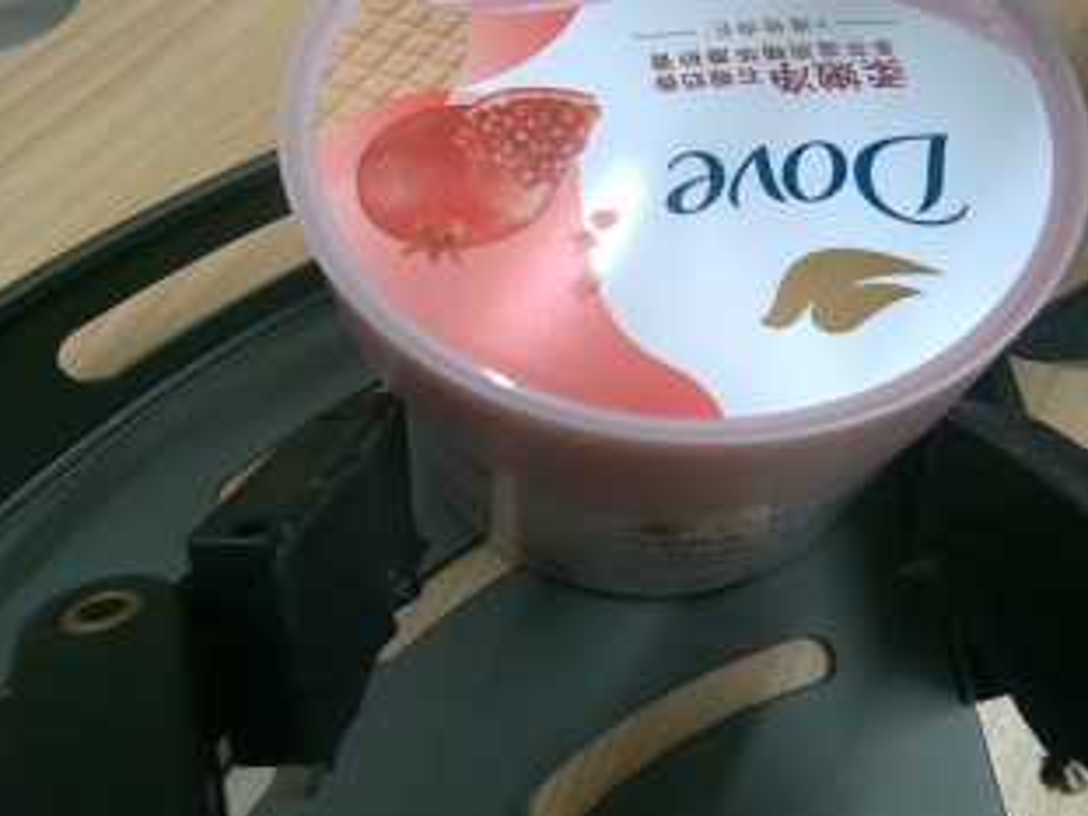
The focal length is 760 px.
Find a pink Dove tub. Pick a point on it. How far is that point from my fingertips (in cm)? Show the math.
Where the fingertips would meet: at (663, 471), depth ≈ 11.4 cm
Pink Dove tub: at (694, 229), depth ≈ 8.3 cm
Forward = object depth - fingertip depth = 8.3 - 11.4 = -3.1 cm
Right of the fingertips ≈ 0.1 cm
Down from the fingertips ≈ -2.8 cm
Distance = sqrt(forward^2 + right^2 + down^2) = sqrt((-3.1)^2 + 0.1^2 + (-2.8)^2) = 4.2 cm
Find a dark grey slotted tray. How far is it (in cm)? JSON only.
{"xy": [851, 761], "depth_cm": 12.5}
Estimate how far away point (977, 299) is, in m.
0.081
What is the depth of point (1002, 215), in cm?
8.6
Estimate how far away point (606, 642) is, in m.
0.133
